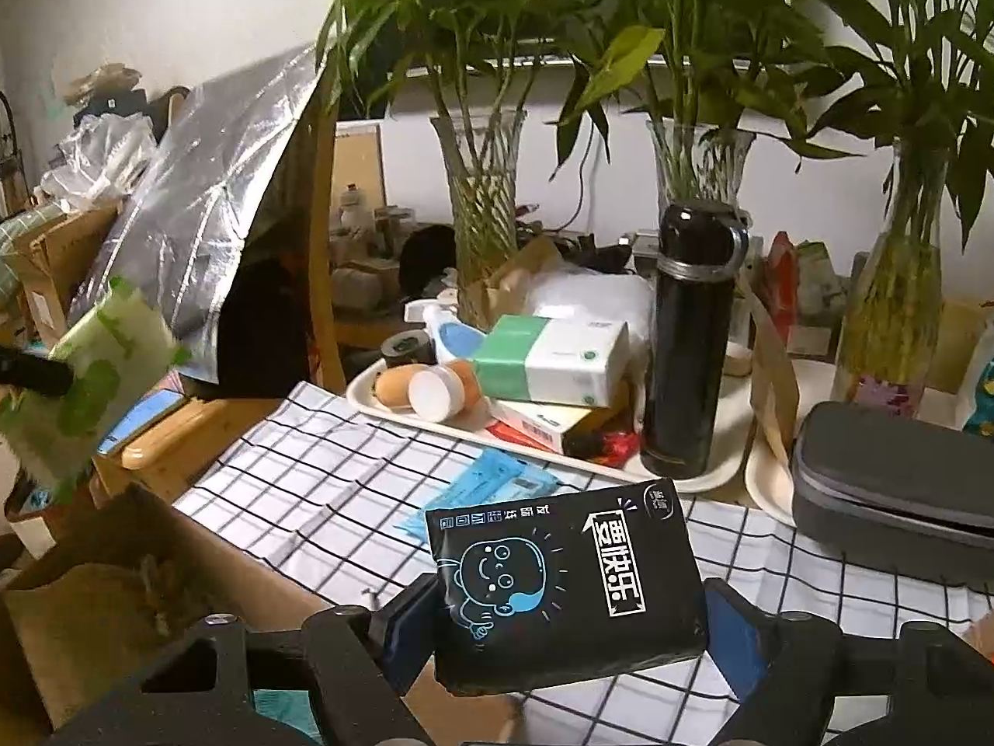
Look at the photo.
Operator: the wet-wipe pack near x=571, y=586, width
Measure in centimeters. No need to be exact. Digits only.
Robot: 5
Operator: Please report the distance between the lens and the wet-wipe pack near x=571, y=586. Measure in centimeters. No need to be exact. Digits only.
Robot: 12
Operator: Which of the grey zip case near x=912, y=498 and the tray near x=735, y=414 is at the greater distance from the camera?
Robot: tray
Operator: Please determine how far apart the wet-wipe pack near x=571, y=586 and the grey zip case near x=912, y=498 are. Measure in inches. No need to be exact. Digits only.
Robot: 14
